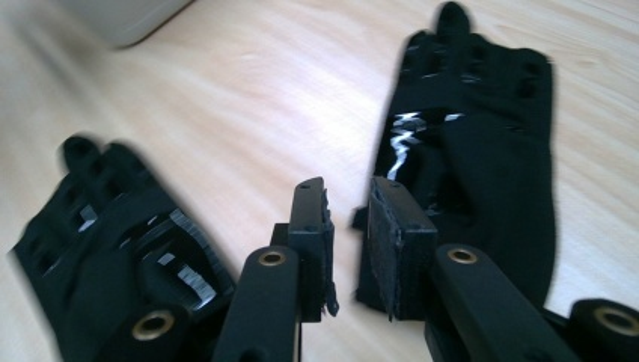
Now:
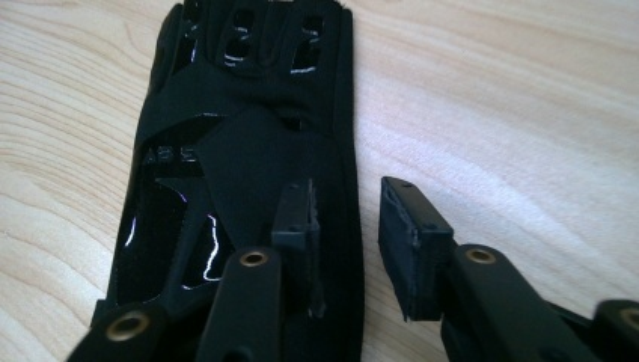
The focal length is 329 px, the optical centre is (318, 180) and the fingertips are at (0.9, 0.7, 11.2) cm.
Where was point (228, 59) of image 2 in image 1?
[467, 77]
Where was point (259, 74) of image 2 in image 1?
[491, 92]
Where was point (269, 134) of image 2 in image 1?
[497, 133]
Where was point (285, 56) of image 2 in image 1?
[510, 85]
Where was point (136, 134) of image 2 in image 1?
[387, 107]
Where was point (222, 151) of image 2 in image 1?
[459, 135]
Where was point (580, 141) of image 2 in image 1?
out of view
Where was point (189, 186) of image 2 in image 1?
[428, 151]
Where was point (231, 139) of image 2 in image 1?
[467, 129]
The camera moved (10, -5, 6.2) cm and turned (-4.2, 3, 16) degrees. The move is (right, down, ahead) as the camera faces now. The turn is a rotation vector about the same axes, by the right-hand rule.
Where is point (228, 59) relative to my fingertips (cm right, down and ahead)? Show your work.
Same point in image 1: (467, 77)
Lens distortion: small
Corrected for the turn = (467, 77) rotated by (4.2, -3, -16) degrees = (414, 17)
Parallax in x = 414 - 228 = 186 px
Pixels from centre = 414 - 318 = 96 px
Depth = (focal length * move right - pixels from centre * move ahead) / parallax = (329 * 10 - 96 * 6.2) / 186 = (3290 - 595.2) / 186 = 2694.8 / 186 = 14.5 cm
Right of the camera = (x - centre x) * depth / focal length = (228 - 318) * 14.5 / 329 = -4.0 cm
Down from the camera = (y - centre y) * depth / focal length = (59 - 180) * 14.5 / 329 = -5.3 cm
From the fingertips = (right, down, depth) - fingertips = (-4.0, -5.3, 14.5) - (0.9, 0.7, 11.2) = (-4.9, -6.0, 3.3) cm
Would the fingertips close on that exact spot? no
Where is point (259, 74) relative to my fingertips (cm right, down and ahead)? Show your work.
Same point in image 1: (491, 92)
Lens distortion: small
Corrected for the turn = (491, 92) rotated by (4.2, -3, -16) degrees = (440, 26)
Parallax in x = 440 - 259 = 181 px
Pixels from centre = 440 - 318 = 122 px
Depth = (focal length * move right - pixels from centre * move ahead) / parallax = (329 * 10 - 122 * 6.2) / 181 = (3290 - 756.4) / 181 = 2533.6 / 181 = 14.0 cm
Right of the camera = (x - centre x) * depth / focal length = (259 - 318) * 14.0 / 329 = -2.5 cm
Down from the camera = (y - centre y) * depth / focal length = (74 - 180) * 14.0 / 329 = -4.5 cm
From the fingertips = (right, down, depth) - fingertips = (-2.5, -4.5, 14.0) - (0.9, 0.7, 11.2) = (-3.4, -5.2, 2.8) cm
Would the fingertips close on that exact spot? no
